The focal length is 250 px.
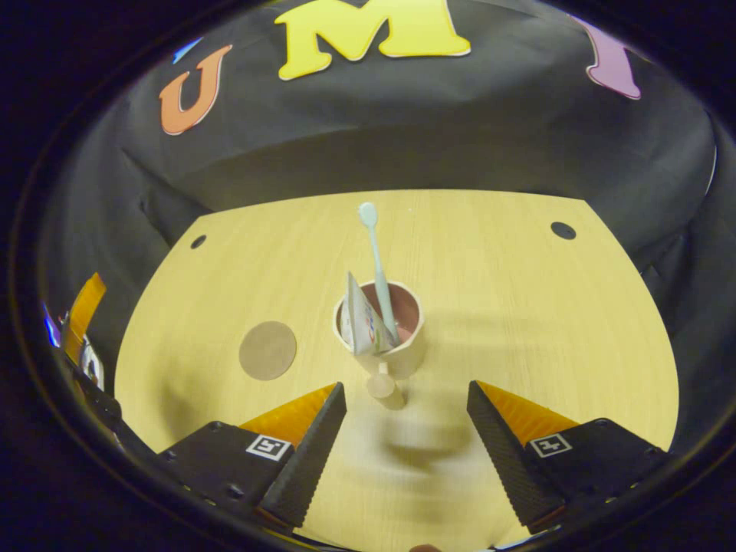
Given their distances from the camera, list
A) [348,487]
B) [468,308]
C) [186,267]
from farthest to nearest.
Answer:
1. [186,267]
2. [468,308]
3. [348,487]

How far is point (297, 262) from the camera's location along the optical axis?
0.423 meters

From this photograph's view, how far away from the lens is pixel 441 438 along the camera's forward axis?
0.188 m

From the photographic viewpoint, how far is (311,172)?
53.4 centimetres

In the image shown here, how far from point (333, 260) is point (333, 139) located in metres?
0.289

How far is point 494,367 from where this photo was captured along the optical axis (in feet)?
0.766

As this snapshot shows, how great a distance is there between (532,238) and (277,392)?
46.7cm

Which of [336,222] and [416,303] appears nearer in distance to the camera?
[416,303]

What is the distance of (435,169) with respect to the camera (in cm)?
47.0

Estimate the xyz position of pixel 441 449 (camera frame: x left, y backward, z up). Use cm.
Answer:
(-6.5, -17.9, -18.7)

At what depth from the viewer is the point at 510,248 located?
35.7 centimetres

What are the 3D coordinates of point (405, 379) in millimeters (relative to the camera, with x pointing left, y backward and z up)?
(-38, -246, -123)

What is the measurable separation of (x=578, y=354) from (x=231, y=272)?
585 millimetres

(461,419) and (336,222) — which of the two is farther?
(336,222)

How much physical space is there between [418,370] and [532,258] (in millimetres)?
263

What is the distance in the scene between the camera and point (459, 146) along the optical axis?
16.03 inches

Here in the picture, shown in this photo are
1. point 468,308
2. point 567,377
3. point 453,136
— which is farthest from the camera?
point 453,136

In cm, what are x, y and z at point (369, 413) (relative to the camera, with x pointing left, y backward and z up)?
(0.2, -22.2, -15.7)

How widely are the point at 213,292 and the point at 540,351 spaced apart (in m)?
0.535

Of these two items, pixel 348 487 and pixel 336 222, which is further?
pixel 336 222

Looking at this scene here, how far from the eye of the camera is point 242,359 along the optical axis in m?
0.297

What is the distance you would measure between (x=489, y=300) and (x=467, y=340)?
0.240 feet

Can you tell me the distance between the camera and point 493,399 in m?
0.105
